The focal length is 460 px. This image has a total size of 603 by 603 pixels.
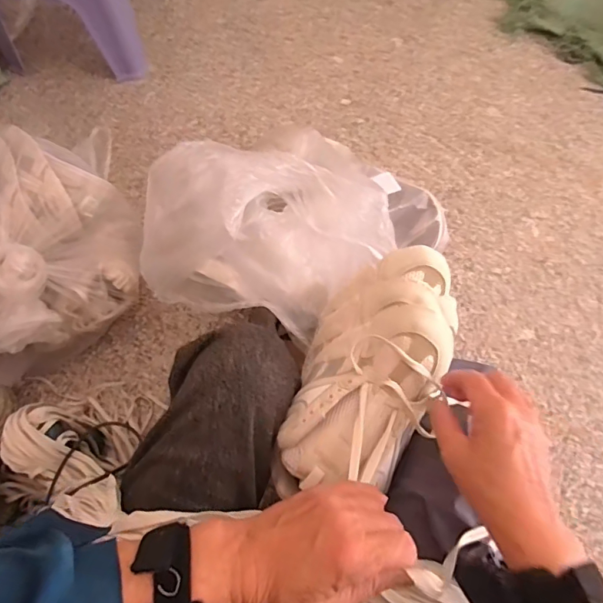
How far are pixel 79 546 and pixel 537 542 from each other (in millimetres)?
289

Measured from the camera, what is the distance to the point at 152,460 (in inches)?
16.32

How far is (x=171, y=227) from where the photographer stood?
0.623m

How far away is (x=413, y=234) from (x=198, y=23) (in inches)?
31.53

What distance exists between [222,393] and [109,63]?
3.173 ft

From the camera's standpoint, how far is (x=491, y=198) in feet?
3.383

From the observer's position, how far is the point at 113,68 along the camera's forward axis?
1.039 meters

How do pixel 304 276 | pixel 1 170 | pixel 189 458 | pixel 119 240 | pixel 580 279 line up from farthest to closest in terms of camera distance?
pixel 580 279 > pixel 119 240 > pixel 1 170 > pixel 304 276 > pixel 189 458

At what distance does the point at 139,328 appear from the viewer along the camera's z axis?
0.894m

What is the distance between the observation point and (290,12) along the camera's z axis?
116.8cm

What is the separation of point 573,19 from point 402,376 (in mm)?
1276

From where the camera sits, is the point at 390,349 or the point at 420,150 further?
the point at 420,150

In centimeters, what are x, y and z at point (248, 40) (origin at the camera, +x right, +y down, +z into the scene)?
(-13.5, -66.2, 113.1)

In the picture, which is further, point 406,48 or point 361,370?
point 406,48

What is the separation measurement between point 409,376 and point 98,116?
975 millimetres

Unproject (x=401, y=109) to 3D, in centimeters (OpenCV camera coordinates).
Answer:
(24.0, -46.4, 110.0)

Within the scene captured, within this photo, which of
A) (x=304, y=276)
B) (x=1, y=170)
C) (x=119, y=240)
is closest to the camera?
(x=304, y=276)

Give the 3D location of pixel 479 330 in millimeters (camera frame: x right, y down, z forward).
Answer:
(349, 57, 919)

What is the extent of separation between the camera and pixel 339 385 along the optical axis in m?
0.429

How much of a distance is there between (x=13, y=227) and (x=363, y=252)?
539 mm

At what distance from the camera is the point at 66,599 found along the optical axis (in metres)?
0.263

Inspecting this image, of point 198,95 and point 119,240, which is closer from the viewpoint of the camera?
point 119,240

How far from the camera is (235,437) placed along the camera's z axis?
40.6cm
